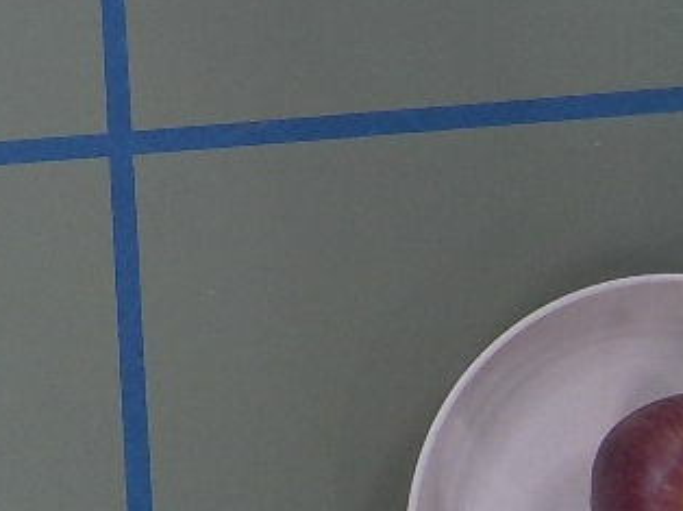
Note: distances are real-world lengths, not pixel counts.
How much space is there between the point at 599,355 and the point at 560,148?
0.085 metres

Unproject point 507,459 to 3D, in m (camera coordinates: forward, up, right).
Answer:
(0.397, -0.079, 0.064)

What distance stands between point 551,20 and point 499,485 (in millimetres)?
190

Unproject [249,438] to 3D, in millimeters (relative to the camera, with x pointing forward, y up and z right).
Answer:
(400, -73, -37)

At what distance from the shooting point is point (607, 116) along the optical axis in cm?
42.2

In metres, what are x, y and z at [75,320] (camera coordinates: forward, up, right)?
(0.402, -0.027, -0.108)

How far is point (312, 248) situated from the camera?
16.15 inches

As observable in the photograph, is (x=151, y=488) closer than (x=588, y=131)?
Yes

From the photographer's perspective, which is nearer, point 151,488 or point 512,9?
point 151,488

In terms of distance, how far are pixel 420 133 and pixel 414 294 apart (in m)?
0.066

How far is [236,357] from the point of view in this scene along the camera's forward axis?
1.323 ft

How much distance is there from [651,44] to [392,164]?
0.117 metres

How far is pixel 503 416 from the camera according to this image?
1.298 feet

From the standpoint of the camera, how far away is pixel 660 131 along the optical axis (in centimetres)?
42.2

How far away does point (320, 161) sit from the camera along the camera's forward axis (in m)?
0.415

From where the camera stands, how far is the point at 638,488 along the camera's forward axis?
0.338m

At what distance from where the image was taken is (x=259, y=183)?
413 mm

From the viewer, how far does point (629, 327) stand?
40.0 cm

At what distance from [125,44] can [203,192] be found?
72 millimetres

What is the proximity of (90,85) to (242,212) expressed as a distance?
0.274ft
